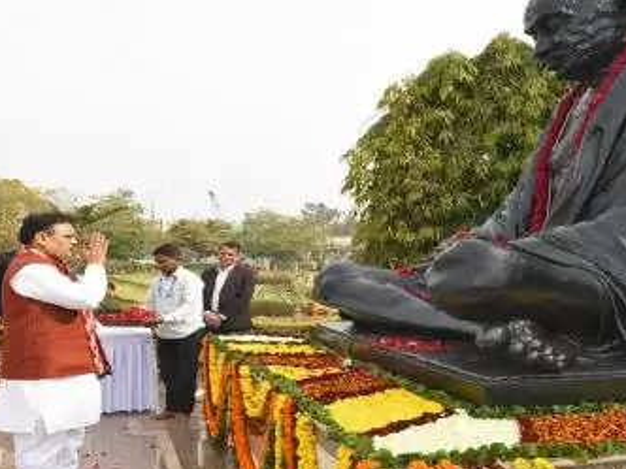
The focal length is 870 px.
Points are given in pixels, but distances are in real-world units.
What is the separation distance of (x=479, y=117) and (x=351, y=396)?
1521 cm

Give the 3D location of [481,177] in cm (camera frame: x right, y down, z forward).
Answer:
(341, -115, 1770)

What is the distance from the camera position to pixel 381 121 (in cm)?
1947

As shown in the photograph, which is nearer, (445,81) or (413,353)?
(413,353)

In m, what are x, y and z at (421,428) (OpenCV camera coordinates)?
(0.35, 0.63, 2.81)

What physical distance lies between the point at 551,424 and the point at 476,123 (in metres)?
15.6

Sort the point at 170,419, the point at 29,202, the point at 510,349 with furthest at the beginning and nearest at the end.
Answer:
the point at 29,202
the point at 170,419
the point at 510,349

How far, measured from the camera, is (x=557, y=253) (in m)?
3.19

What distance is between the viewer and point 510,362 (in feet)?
10.6

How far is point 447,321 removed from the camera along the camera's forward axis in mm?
3803

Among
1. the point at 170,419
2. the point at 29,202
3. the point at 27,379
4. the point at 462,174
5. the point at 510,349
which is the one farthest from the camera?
the point at 29,202

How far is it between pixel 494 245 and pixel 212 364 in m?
3.01

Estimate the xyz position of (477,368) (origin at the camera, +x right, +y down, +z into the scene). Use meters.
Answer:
(0.62, 0.50, 3.29)

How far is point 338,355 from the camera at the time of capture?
4.52 meters

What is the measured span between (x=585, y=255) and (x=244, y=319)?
4.57 meters

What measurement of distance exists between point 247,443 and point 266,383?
0.57 meters

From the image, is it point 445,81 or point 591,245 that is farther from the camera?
point 445,81

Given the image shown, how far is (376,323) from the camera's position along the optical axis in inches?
159

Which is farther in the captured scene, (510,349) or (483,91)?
(483,91)

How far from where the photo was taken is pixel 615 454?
2752 mm

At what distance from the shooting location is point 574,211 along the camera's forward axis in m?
3.66

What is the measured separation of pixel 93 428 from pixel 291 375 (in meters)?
2.99

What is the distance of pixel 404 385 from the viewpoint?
3560mm
